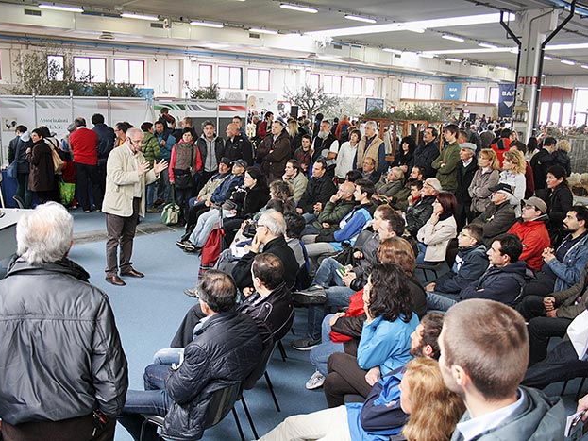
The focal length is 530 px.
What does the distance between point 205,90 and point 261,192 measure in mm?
8097

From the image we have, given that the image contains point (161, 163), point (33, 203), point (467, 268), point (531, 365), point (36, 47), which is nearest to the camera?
point (531, 365)

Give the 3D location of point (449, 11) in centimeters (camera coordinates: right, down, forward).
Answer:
(342, -458, 1172)

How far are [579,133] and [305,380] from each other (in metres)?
9.07

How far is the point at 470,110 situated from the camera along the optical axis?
20687mm

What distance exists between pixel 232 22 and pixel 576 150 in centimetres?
989

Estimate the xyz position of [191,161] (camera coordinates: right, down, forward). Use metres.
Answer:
(-1.50, -0.87, 7.76)

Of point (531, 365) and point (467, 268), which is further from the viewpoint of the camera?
point (467, 268)

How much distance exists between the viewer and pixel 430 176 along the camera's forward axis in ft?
24.3

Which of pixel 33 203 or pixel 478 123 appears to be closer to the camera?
pixel 33 203

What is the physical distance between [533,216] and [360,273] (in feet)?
5.85

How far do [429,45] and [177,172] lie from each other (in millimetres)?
13368

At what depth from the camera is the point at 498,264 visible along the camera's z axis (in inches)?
152

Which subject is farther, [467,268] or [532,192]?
[532,192]

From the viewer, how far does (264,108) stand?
18.8 meters

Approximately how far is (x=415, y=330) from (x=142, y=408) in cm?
141

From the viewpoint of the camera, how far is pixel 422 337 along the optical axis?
8.09 ft

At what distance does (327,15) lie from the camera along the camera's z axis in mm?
13051

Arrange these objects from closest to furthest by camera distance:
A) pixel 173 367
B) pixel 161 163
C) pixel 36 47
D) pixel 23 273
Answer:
1. pixel 23 273
2. pixel 173 367
3. pixel 161 163
4. pixel 36 47

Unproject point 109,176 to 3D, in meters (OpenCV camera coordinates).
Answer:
(-1.77, -0.43, 5.08)

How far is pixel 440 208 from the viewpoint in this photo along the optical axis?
5.02 metres

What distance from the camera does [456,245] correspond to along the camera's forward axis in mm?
5150

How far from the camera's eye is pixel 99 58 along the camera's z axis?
1724 cm
